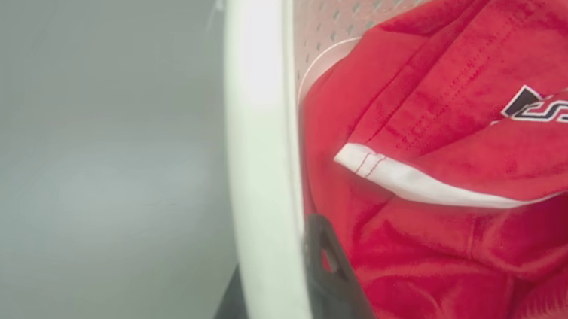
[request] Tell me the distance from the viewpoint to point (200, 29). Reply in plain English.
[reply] 415 mm, roughly.
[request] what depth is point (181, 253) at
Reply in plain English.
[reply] The camera is 389 mm from point (181, 253).
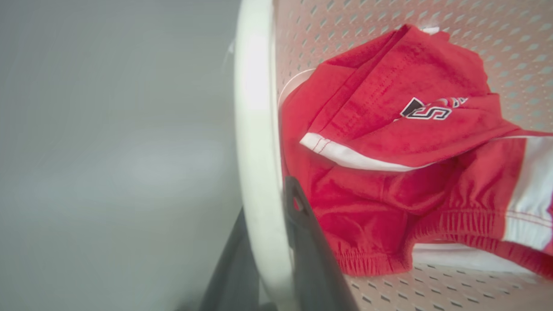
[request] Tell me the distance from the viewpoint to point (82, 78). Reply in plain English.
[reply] 284 mm, roughly.
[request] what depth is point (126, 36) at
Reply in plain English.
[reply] The camera is 289 mm from point (126, 36).
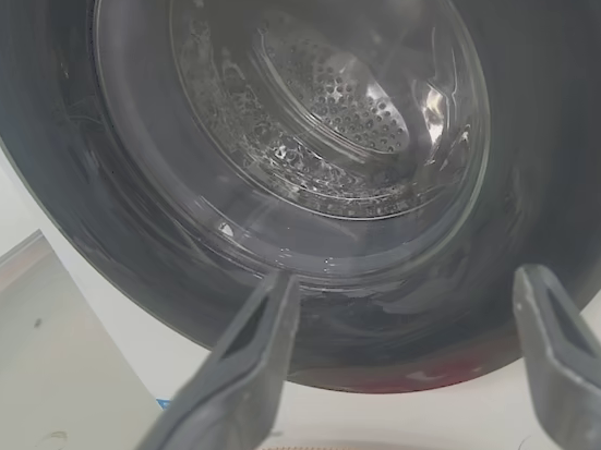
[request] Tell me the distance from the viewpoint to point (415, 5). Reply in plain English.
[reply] 350 mm, roughly.
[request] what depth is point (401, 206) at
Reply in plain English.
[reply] The camera is 446 mm from point (401, 206).
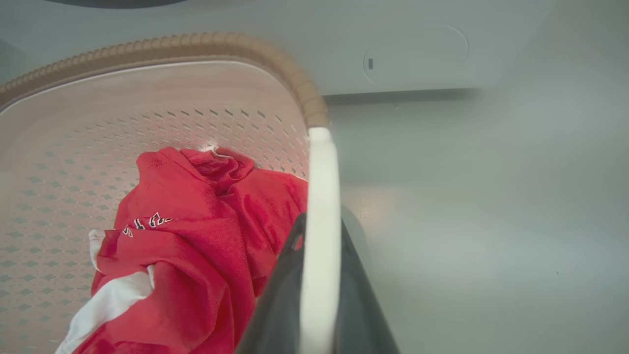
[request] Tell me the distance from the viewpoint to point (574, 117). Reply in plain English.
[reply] 173 mm, roughly.
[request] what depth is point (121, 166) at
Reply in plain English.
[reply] The camera is 214 mm from point (121, 166).
